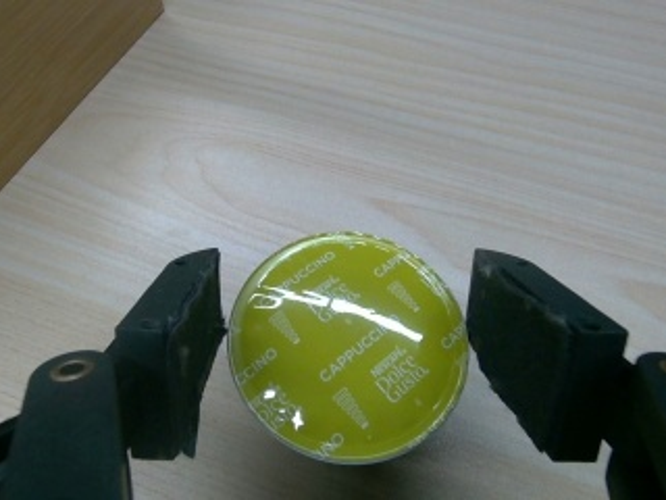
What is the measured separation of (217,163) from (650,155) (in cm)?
17.0

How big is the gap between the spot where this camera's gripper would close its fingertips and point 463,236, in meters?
0.065

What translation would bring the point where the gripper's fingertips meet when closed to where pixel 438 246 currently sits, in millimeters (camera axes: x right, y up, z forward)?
(34, 7, 44)

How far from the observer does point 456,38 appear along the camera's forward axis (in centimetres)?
21.9

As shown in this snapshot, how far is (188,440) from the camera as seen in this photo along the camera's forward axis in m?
0.072

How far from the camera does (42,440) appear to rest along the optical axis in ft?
0.159

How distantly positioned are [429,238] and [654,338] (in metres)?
0.074

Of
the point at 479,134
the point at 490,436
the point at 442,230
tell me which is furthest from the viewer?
the point at 479,134

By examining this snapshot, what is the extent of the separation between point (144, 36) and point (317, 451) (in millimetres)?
207

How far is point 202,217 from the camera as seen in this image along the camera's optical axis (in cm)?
15.7

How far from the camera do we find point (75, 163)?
166mm

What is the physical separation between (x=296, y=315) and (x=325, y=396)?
0.053ft

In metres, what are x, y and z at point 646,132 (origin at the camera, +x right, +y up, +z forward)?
(0.128, 0.048, 0.192)

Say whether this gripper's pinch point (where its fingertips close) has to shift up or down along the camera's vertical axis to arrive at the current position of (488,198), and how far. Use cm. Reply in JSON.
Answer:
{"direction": "up", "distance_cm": 2.5}

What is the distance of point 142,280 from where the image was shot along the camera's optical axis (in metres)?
0.143

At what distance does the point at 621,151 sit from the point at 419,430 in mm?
161

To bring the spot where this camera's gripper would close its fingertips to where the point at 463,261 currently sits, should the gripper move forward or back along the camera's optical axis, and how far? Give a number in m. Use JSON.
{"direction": "forward", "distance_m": 0.042}

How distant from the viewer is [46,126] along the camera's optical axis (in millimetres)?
169

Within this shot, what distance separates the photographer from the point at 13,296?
13.7cm

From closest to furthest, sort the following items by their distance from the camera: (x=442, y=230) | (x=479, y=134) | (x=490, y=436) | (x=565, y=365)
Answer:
(x=565, y=365)
(x=490, y=436)
(x=442, y=230)
(x=479, y=134)

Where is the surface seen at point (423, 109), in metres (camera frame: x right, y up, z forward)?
(0.038, 0.059, 0.192)

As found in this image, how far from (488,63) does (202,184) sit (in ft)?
0.462

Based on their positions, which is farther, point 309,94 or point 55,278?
point 309,94

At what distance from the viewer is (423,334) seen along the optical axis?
0.088 meters

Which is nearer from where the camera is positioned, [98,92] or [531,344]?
[531,344]

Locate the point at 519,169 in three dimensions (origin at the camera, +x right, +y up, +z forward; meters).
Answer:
(0.071, 0.031, 0.177)

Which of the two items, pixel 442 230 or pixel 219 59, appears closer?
pixel 442 230
